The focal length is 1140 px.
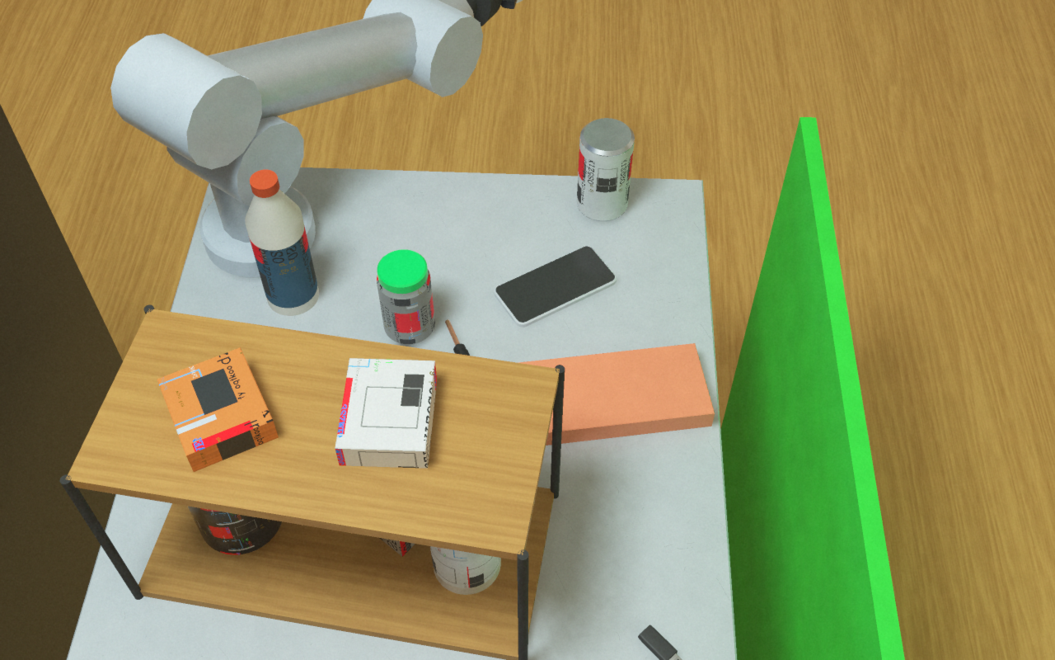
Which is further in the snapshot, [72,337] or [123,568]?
[72,337]

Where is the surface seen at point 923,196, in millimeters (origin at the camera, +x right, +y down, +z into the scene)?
(845, -284, 2428)

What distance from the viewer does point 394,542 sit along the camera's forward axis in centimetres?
114.3

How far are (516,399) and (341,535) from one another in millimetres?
285

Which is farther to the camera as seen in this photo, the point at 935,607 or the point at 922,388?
the point at 922,388

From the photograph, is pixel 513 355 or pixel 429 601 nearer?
pixel 429 601

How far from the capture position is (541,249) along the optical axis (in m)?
1.426

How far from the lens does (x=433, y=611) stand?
3.677ft

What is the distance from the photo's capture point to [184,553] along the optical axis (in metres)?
1.159

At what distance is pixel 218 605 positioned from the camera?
1127 millimetres

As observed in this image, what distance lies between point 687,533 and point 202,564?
498 mm

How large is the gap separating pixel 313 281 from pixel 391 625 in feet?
1.430

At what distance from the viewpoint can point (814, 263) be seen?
131.3 centimetres

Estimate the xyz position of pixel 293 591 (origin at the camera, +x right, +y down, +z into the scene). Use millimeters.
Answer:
(-233, 261, 1133)

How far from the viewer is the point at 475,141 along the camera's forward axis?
2528 millimetres

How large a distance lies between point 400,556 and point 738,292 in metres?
1.274

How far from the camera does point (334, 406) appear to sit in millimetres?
1005
